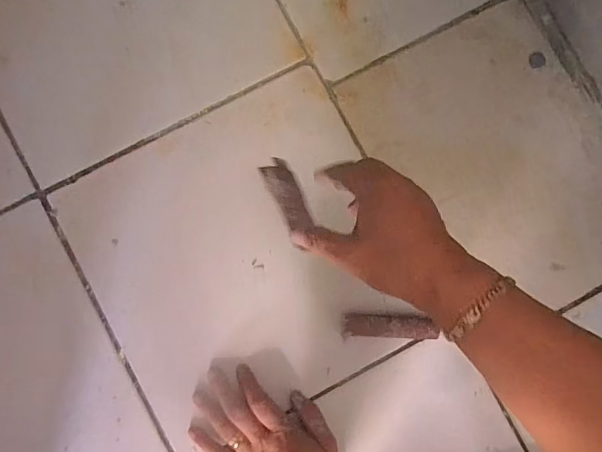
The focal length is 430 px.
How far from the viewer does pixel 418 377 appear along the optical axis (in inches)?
18.15

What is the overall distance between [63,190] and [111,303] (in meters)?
0.130

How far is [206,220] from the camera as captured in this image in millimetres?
466

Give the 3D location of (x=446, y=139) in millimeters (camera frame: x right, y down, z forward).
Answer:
(162, -96, 481)

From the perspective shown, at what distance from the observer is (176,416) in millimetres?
448

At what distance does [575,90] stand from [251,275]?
40.7 cm

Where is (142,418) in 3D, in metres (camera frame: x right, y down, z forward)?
(-0.163, 0.198, 0.447)

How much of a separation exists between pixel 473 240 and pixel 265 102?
0.891 feet

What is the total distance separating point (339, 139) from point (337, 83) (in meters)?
0.061

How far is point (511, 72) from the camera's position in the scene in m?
0.476

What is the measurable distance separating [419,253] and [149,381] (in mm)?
322

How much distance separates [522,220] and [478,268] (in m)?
0.234

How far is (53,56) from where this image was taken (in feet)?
1.531

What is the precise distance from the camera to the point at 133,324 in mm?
453

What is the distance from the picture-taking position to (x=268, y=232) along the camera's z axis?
0.464 meters

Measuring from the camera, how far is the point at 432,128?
0.480 meters

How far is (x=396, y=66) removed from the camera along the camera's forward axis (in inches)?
18.60

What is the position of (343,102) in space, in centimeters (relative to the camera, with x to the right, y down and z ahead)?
(4.6, -13.4, 47.1)
